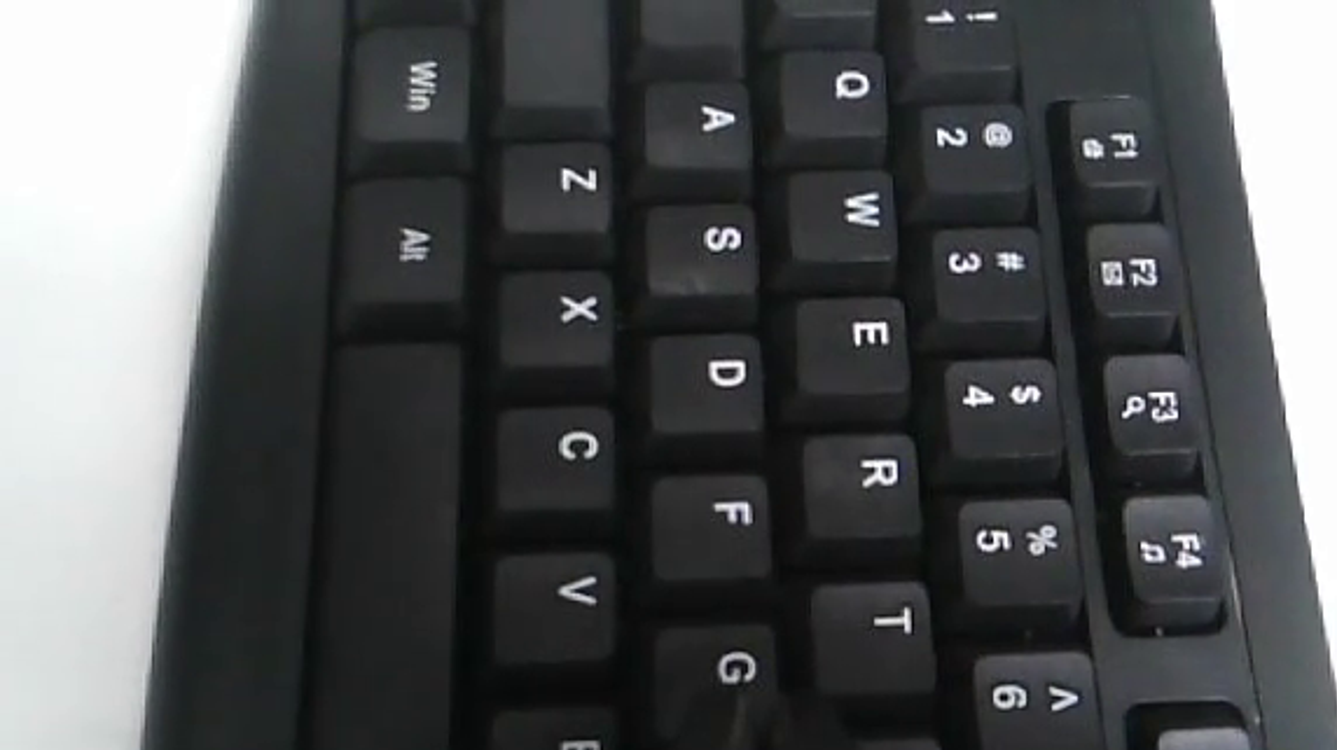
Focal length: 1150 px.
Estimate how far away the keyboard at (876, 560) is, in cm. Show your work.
True size ≈ 14.3 cm
Endpoints: (169, 560), (1307, 560)
Apparent size = 1307 - 169 = 1138 px
Depth = focal length × true size / apparent size = 1150 × 14.3 / 1138 = 14.5 cm
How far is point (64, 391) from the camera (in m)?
0.161
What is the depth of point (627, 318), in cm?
15.1
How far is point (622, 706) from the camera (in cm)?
13.6
